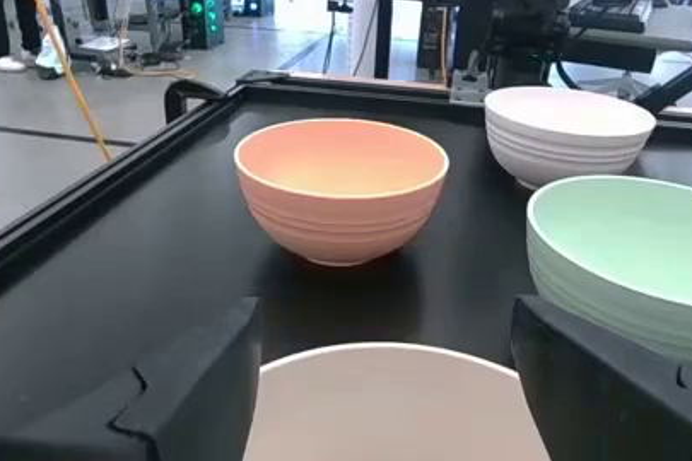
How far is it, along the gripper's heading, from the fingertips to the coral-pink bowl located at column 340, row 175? The axial distance from the jaws to the coral-pink bowl located at column 340, row 175 is 34.0 centimeters.
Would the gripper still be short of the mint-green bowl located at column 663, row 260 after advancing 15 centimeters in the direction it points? Yes
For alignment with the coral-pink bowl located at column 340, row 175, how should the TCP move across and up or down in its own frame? To center the coral-pink bowl located at column 340, row 175 on the tool axis, the gripper moves 1.0 centimeters to the left and 5.6 centimeters down.
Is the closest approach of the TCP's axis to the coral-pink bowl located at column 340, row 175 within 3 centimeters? No
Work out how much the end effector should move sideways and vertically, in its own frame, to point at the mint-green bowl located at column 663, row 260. The sideways and vertical offset from the gripper's axis to the mint-green bowl located at column 663, row 260 is 19.6 centimeters to the right and 8.3 centimeters down.
